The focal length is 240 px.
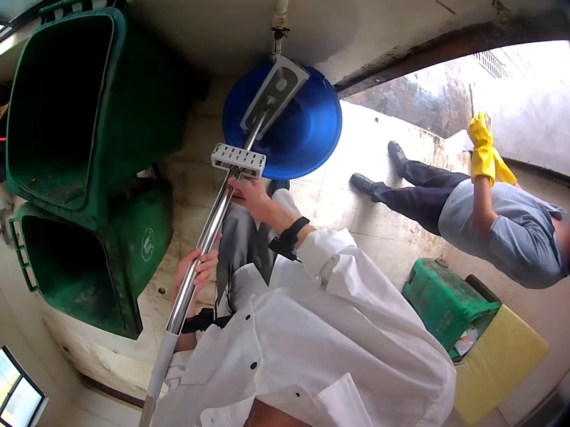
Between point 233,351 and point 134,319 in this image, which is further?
point 134,319

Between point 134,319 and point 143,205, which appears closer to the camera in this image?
point 134,319

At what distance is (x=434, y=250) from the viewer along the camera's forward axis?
188.7 centimetres

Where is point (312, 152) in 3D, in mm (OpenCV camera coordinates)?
(134, -292, 1104)

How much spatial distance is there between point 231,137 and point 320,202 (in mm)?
843

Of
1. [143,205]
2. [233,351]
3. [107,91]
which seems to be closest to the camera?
[233,351]

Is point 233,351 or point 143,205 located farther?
point 143,205

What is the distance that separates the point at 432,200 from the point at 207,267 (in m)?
0.924

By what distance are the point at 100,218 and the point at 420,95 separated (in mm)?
2024

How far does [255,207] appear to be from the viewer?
0.539 meters

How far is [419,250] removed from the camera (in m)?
1.842

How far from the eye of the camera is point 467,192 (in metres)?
0.717

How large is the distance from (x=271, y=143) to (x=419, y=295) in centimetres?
162.8

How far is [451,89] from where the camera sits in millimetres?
1465

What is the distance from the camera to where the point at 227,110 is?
87.8 cm

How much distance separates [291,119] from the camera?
1315 mm

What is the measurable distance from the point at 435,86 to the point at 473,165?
1334 millimetres

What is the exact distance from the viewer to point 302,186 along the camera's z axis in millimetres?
1559

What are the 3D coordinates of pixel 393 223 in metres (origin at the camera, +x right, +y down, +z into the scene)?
(0.851, 0.079, 1.703)

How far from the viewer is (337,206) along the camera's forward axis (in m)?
1.662

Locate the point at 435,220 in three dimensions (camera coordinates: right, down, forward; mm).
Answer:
(700, 35, 932)

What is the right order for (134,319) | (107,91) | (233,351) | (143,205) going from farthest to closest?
(143,205) → (134,319) → (107,91) → (233,351)

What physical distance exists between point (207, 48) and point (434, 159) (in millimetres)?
1755
